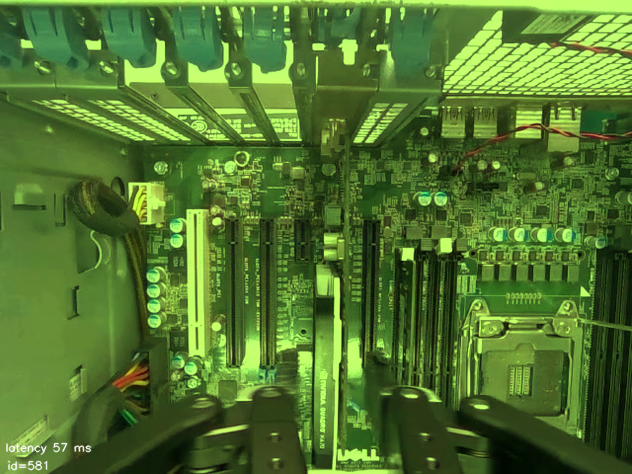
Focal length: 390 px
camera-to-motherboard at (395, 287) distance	23.7 cm.
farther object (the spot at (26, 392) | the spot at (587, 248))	The spot at (587, 248).
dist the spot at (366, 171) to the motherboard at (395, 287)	7.3 cm.
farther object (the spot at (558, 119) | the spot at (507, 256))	The spot at (507, 256).
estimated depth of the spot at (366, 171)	23.3 cm.
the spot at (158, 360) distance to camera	22.6 cm.
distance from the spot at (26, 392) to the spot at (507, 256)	25.0 cm.
